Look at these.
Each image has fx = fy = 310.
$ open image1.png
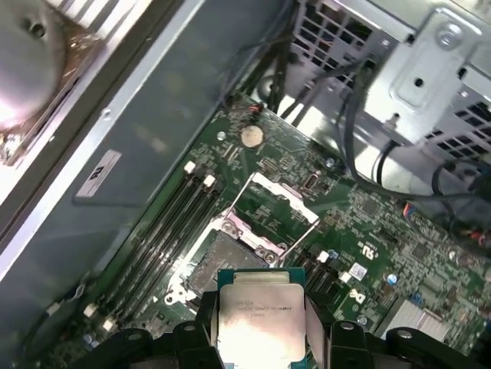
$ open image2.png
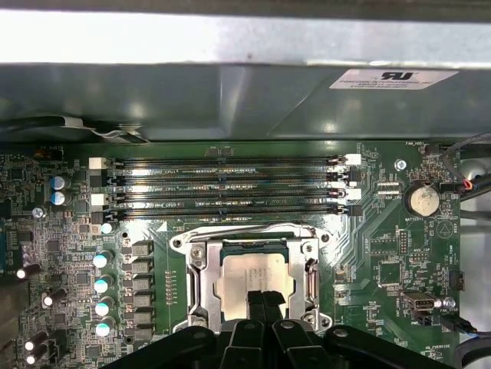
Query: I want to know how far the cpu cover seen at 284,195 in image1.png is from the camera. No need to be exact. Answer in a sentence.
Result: The camera depth at the cpu cover seen at 284,195 in image1.png is 11 inches.
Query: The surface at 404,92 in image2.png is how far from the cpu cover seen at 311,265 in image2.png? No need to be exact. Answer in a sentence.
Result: Between the cpu cover seen at 311,265 in image2.png and the surface at 404,92 in image2.png, the distance is 5 inches.
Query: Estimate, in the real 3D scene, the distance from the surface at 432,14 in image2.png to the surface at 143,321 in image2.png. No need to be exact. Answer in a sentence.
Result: A straight line from the surface at 432,14 in image2.png to the surface at 143,321 in image2.png would be 8 inches long.
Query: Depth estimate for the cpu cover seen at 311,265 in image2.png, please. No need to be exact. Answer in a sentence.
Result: From the look of it, the cpu cover seen at 311,265 in image2.png is 8 inches from the camera.
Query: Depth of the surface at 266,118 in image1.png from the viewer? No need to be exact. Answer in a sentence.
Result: The distance from the camera to the surface at 266,118 in image1.png is 11 inches.
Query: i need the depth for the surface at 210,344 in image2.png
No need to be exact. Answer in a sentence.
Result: Seen from the camera, the surface at 210,344 in image2.png lies at a depth of 4 inches.
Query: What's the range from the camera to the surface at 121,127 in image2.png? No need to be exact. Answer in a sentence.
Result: The surface at 121,127 in image2.png sits 7 inches from the camera.
